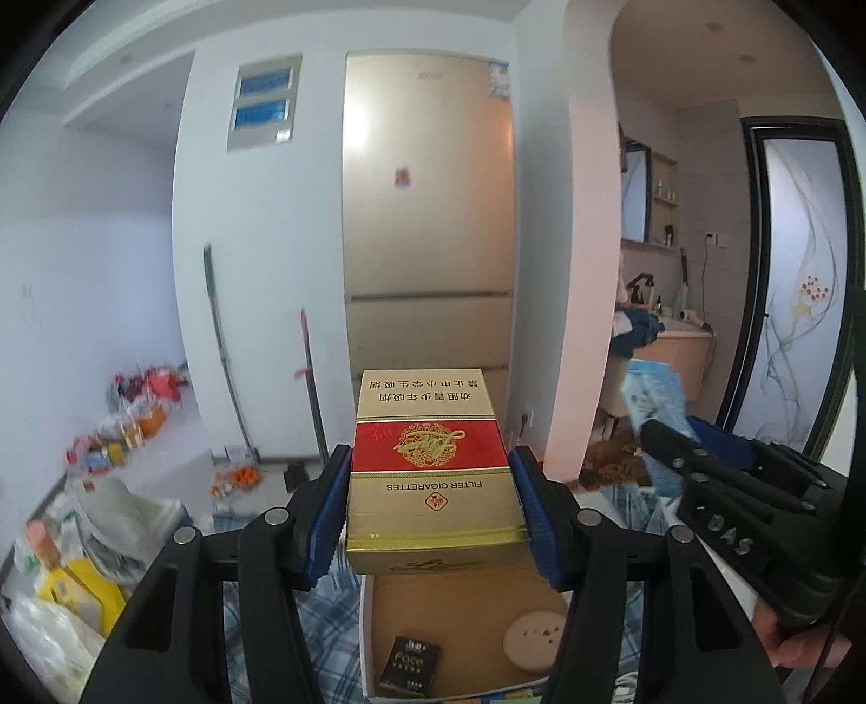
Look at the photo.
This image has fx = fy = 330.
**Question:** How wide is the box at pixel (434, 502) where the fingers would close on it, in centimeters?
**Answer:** 5.5 centimeters

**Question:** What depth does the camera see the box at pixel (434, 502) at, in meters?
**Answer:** 0.101 meters

